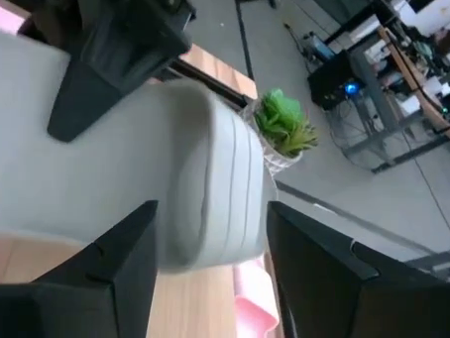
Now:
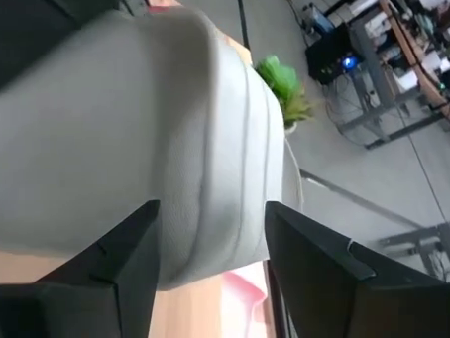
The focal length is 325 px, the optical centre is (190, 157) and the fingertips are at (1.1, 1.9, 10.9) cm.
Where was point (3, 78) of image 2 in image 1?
[75, 132]
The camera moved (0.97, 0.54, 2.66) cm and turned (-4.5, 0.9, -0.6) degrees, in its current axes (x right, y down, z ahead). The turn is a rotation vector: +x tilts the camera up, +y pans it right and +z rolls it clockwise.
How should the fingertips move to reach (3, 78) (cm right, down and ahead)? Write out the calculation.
Match in image 1: (75, 132)
Lens distortion: small
Without the rotation = (75, 132) rotated by (4.5, -0.9, 0.6) degrees = (69, 105)
Shift in x = 69 - 3 = 66 px
Pixels from centre = 69 - 190 = -121 px
Depth = (focal length · move right - pixels from centre · move ahead) / shift = (325 · 0.97 - (-121) · 2.66) / 66 = (315.25 - (-321.86)) / 66 = 637.11 / 66 = 9.7 cm
Right of the camera = (x - centre x) · depth / focal length = (3 - 190) · 9.7 / 325 = -5.6 cm
Down from the camera = (y - centre y) · depth / focal length = (78 - 157) · 9.7 / 325 = -2.4 cm
Offset = (right, down, depth) - fingertips = (-5.6, -2.4, 9.7) - (1.1, 1.9, 10.9) = (-6.7, -4.3, -1.2) cm
Would closing now pinch that exact spot? no
